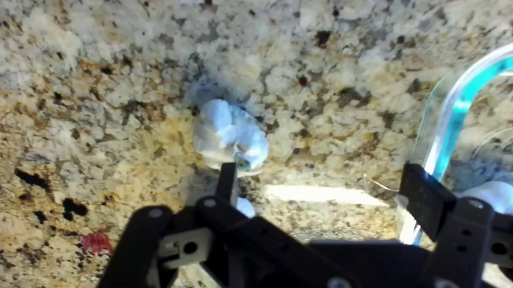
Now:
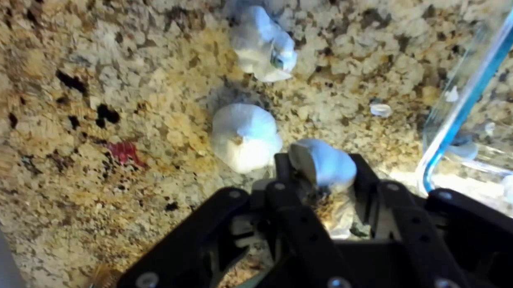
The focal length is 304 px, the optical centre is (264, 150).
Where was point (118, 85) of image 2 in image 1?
[81, 179]
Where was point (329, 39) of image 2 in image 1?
[305, 120]
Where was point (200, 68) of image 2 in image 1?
[167, 158]
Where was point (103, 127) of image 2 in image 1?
[71, 219]
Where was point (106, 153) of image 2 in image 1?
[78, 244]
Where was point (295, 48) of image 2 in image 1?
[268, 132]
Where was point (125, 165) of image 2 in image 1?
[100, 254]
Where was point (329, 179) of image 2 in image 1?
out of view
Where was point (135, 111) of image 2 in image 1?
[103, 203]
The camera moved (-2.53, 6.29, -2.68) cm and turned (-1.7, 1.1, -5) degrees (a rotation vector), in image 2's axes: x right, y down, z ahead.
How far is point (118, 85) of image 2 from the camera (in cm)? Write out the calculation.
Same point in image 1: (81, 179)
Lens distortion: small
With the camera's turn undone = (81, 179) rotated by (1.7, -1.1, 5) degrees = (72, 154)
Disparity in y = 154 - 85 = 69 px
Pixels from centre = 154 - 150 = 4 px
Depth = (focal length * move down - pixels from centre * move ahead) / disparity = (304 * 6.29 - 4 * (-2.68)) / 69 = (1912.16 - (-10.72)) / 69 = 1922.88 / 69 = 27.9 cm
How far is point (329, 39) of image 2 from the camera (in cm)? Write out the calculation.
Same point in image 1: (305, 120)
Lens distortion: small
With the camera's turn undone = (305, 120) rotated by (1.7, -1.1, 5) degrees = (302, 114)
Disparity in y = 114 - 39 = 75 px
Pixels from centre = 114 - 150 = -36 px
Depth = (focal length * move down - pixels from centre * move ahead) / disparity = (304 * 6.29 - (-36) * (-2.68)) / 75 = (1912.16 - 96.48) / 75 = 1815.68 / 75 = 24.2 cm
